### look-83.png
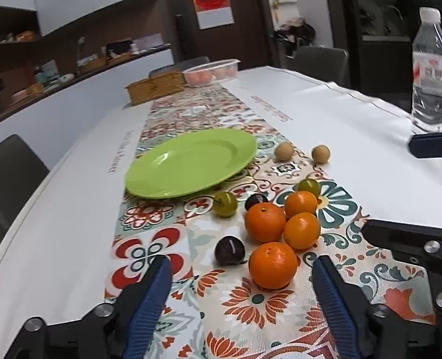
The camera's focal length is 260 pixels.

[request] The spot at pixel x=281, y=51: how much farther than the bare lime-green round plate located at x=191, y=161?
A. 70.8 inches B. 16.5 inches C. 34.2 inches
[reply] A. 70.8 inches
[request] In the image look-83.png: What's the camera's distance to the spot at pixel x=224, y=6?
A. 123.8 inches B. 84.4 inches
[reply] B. 84.4 inches
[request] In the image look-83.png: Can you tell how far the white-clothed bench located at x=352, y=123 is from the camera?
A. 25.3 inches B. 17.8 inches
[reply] B. 17.8 inches
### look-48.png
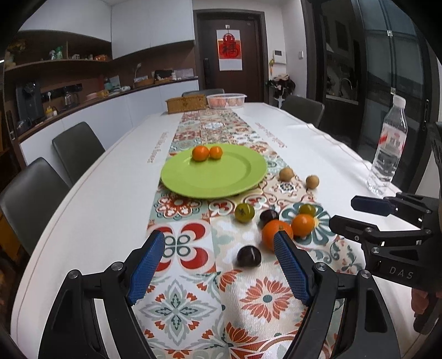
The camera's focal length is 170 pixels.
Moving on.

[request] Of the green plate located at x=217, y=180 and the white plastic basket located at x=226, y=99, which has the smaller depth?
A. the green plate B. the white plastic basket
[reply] A. the green plate
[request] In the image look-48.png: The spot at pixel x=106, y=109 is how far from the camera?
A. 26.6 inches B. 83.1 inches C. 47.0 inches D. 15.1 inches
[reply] C. 47.0 inches
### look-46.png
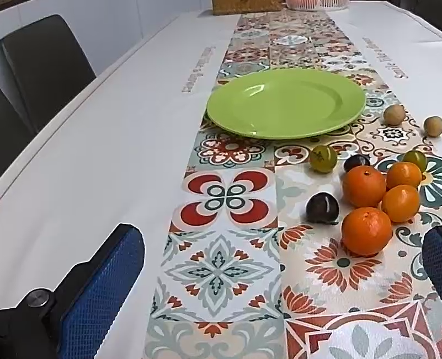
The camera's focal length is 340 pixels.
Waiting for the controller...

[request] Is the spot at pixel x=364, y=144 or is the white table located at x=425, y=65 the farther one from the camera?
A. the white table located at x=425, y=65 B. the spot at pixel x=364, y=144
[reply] A. the white table located at x=425, y=65
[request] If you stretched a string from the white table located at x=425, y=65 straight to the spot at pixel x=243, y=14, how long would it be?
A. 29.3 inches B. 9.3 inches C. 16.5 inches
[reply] A. 29.3 inches
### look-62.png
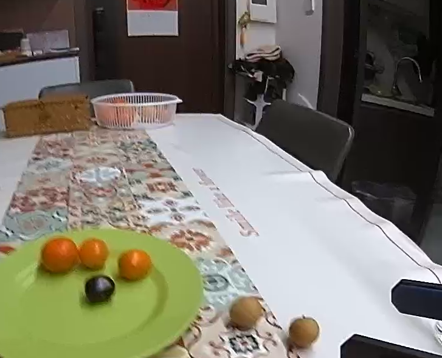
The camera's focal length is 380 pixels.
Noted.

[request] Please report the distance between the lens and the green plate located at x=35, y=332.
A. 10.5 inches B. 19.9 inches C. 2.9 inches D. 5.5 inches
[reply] A. 10.5 inches
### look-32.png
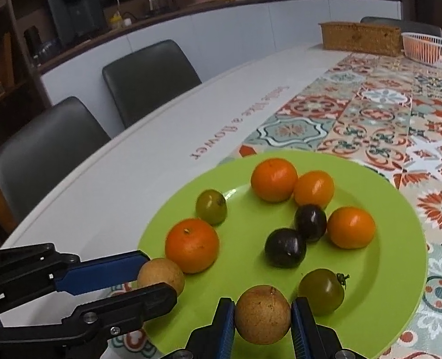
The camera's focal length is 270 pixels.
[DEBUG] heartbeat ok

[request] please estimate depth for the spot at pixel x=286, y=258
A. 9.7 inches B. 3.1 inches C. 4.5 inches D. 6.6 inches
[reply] D. 6.6 inches
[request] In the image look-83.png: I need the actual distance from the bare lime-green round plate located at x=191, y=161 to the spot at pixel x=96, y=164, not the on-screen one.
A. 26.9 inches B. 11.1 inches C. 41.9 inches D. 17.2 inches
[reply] B. 11.1 inches
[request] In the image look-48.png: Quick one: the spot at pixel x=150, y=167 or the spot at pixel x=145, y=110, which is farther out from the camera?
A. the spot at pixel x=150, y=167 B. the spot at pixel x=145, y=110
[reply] B. the spot at pixel x=145, y=110
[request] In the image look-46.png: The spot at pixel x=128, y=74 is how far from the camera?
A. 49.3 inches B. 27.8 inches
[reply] B. 27.8 inches
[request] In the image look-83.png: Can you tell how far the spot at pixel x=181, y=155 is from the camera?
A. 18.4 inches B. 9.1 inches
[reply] A. 18.4 inches
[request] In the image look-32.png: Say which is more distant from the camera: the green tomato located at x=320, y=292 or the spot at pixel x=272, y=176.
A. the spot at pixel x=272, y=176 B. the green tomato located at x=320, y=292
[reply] A. the spot at pixel x=272, y=176
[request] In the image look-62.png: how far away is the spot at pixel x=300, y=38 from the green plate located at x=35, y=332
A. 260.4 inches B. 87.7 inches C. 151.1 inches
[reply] B. 87.7 inches
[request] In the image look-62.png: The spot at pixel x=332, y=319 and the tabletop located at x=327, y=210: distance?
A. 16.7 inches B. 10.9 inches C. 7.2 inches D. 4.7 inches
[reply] B. 10.9 inches
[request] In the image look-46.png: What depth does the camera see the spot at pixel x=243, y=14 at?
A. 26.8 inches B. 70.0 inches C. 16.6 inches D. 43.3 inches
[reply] D. 43.3 inches
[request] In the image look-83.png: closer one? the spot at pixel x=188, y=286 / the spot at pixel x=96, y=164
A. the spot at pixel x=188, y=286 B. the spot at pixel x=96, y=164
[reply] A. the spot at pixel x=188, y=286
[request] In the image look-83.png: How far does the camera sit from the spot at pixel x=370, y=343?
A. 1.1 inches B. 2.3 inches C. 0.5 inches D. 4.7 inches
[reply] B. 2.3 inches
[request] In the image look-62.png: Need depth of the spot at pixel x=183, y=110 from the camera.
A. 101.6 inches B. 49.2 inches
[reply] A. 101.6 inches
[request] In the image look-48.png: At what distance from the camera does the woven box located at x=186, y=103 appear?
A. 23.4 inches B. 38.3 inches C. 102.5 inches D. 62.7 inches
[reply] B. 38.3 inches
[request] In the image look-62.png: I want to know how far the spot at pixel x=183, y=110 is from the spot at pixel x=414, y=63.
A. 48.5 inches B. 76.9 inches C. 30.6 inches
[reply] B. 76.9 inches
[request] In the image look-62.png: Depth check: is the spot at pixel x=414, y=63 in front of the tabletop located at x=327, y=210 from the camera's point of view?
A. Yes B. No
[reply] B. No
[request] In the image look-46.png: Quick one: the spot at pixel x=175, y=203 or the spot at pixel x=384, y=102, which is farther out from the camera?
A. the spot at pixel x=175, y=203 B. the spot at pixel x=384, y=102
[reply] B. the spot at pixel x=384, y=102
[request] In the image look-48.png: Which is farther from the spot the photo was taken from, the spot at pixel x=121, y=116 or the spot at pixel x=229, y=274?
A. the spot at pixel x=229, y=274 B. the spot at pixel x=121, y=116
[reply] B. the spot at pixel x=121, y=116
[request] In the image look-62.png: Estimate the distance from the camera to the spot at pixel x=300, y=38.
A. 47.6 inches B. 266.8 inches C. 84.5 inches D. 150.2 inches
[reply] C. 84.5 inches
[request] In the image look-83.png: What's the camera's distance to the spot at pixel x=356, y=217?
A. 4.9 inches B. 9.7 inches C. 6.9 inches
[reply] B. 9.7 inches
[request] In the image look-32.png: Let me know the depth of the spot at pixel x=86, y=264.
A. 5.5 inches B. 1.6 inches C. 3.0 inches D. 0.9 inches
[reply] A. 5.5 inches
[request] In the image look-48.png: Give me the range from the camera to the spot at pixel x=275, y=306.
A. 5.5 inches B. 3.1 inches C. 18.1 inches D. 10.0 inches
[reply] A. 5.5 inches
